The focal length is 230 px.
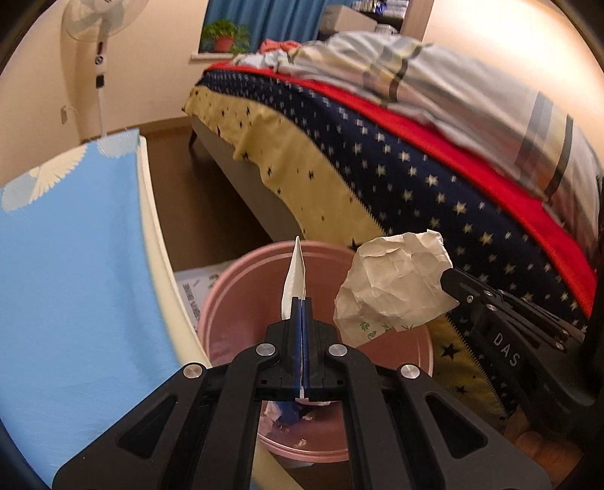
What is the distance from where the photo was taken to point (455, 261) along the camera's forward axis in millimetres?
207

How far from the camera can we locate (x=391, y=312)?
191 millimetres

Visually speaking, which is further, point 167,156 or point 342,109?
point 167,156

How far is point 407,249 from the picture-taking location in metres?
0.183

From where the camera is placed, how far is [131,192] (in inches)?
8.90

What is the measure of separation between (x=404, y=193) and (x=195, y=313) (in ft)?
1.487

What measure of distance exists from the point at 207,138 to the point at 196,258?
453 millimetres

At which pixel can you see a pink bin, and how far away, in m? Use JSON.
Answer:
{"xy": [227, 287], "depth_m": 0.235}

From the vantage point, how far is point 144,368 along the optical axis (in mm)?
116

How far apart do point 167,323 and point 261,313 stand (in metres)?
0.200

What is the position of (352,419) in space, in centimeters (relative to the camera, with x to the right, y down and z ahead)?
(1.3, 4.7, 4.9)

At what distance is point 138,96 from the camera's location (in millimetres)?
895

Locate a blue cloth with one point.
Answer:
(76, 264)

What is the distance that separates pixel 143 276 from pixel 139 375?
82 millimetres

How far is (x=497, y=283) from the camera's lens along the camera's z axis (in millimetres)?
173

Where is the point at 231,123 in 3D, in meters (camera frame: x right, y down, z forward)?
(-0.190, -0.328, 0.541)

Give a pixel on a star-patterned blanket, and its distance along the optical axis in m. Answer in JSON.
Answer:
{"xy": [396, 181], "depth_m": 0.227}

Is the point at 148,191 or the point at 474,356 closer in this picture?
the point at 474,356

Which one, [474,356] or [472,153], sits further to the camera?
[472,153]

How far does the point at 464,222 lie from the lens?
0.186 m
